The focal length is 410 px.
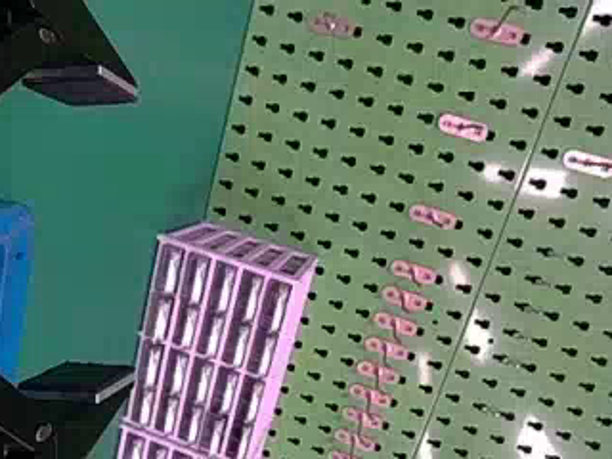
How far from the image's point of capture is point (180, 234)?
64.6cm

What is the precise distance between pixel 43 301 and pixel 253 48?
0.489 metres

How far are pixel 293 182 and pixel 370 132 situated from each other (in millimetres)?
153

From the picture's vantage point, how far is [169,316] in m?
0.630

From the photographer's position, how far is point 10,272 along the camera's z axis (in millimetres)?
242

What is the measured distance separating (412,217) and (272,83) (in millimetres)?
322

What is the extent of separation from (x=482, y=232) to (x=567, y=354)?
0.248 m

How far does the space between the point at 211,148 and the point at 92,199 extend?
10.87 inches

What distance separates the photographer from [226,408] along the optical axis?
2.064 ft

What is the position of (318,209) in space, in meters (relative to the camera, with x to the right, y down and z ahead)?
(0.022, -0.034, 0.710)

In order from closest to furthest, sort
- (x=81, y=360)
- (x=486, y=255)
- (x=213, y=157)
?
(x=81, y=360), (x=486, y=255), (x=213, y=157)

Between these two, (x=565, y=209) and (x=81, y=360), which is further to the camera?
(x=565, y=209)

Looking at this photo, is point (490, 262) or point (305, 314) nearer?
point (490, 262)

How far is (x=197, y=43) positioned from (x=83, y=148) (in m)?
0.233

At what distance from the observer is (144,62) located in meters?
0.463

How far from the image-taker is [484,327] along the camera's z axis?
71.2 cm

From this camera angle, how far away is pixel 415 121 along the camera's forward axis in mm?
652

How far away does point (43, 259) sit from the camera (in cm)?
40.7

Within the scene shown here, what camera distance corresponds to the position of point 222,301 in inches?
23.61

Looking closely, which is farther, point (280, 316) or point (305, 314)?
point (305, 314)

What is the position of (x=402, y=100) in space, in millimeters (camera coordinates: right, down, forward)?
(155, -206, 652)

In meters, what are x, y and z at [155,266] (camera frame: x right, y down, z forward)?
(-0.223, 0.056, 0.623)

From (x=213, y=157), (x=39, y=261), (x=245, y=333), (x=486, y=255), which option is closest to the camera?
(x=39, y=261)
